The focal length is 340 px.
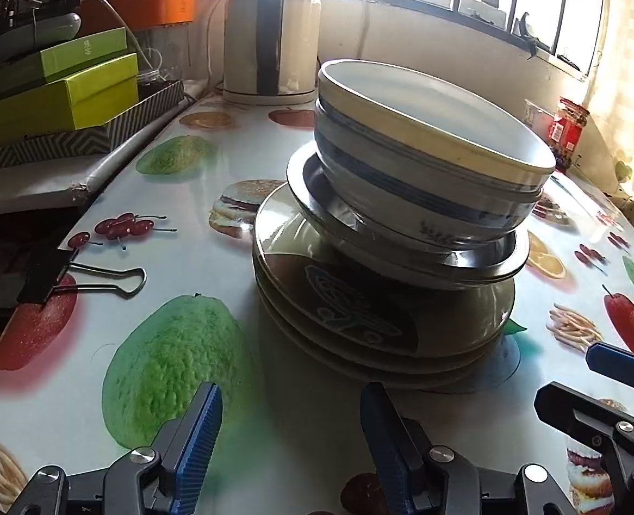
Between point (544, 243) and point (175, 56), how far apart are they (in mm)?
681

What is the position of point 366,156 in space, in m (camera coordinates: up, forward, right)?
(0.034, 0.109, 0.017)

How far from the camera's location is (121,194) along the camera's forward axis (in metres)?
0.246

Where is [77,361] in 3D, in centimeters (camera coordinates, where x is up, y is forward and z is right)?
(-4.9, 13.2, -12.2)

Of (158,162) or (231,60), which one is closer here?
(158,162)

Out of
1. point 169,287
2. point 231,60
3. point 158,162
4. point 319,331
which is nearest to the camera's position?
point 319,331

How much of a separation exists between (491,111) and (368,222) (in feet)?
0.366

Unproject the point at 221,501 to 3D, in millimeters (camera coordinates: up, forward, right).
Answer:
(-92, 98, -35)

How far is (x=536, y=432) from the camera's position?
129mm

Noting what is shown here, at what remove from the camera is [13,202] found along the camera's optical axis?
25.1 cm

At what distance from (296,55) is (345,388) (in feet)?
1.468

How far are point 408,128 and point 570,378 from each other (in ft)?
0.606

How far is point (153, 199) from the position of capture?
0.241 meters

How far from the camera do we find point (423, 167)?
0.327 ft

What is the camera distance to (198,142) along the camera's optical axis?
32.7 cm

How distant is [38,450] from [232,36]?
507 millimetres

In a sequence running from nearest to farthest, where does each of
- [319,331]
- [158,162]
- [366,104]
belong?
[366,104], [319,331], [158,162]

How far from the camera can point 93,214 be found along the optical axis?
0.224 meters

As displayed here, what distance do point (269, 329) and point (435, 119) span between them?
0.489 feet

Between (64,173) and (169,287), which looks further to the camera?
(64,173)

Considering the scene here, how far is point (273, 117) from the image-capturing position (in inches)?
15.90

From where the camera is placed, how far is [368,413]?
10.4 centimetres

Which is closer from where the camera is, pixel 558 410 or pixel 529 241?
pixel 558 410
